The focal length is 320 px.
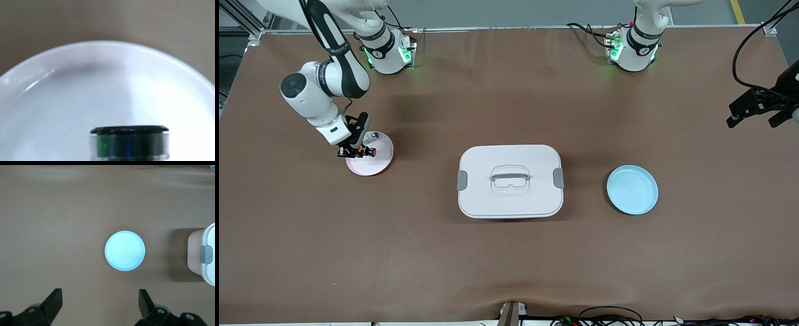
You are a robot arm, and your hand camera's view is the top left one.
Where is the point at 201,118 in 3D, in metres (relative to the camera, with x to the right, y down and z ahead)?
(0.059, 0.024, 0.198)

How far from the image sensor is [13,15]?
0.697 ft

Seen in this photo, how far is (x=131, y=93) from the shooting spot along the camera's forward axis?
203mm

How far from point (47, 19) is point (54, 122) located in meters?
0.064

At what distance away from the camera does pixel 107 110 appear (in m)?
0.204

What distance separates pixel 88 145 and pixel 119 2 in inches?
3.64

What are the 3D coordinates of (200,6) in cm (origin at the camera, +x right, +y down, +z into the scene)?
(6.0, -4.8, 20.8)

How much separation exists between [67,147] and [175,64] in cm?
8.4

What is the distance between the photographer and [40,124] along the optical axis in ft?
0.673

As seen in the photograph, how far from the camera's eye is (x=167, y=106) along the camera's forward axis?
0.659ft

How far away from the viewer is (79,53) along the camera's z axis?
19.8 cm

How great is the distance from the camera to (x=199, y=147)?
199 millimetres

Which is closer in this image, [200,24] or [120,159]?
[120,159]

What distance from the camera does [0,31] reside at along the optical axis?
213mm

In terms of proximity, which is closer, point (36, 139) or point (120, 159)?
point (120, 159)

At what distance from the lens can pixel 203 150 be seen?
0.654 ft

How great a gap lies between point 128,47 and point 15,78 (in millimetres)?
68

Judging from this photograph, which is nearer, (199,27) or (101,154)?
(101,154)

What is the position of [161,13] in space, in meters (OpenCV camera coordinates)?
(0.035, -0.043, 0.209)

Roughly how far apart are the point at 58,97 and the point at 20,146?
0.125 ft

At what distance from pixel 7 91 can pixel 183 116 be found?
4.21 inches
